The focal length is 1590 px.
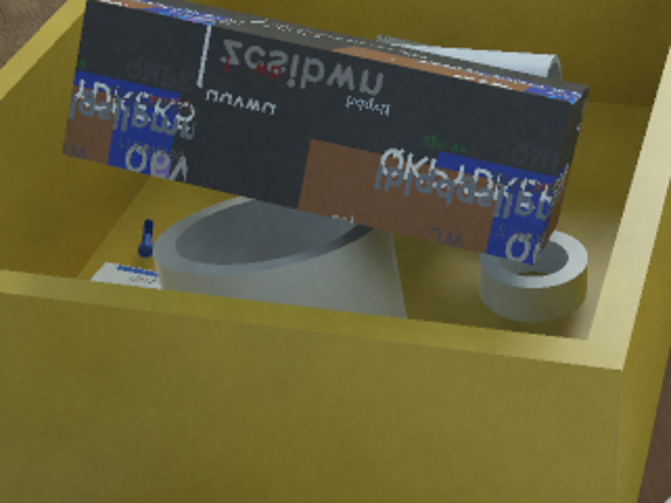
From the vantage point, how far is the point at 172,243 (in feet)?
2.072

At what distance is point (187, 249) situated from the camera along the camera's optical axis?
2.115 feet

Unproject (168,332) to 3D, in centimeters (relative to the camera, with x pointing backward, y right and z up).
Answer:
(-55.3, -5.8, -2.8)

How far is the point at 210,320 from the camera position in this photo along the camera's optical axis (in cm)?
54.4

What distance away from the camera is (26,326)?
0.571 metres

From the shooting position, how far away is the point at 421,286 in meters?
0.755

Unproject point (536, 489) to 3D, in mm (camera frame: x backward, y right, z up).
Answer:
(-543, 69, -82)

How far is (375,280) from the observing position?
1.993 ft

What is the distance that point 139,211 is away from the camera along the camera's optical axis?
2.719 ft

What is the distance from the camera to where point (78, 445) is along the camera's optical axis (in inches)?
23.54

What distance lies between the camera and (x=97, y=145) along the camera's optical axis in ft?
1.922
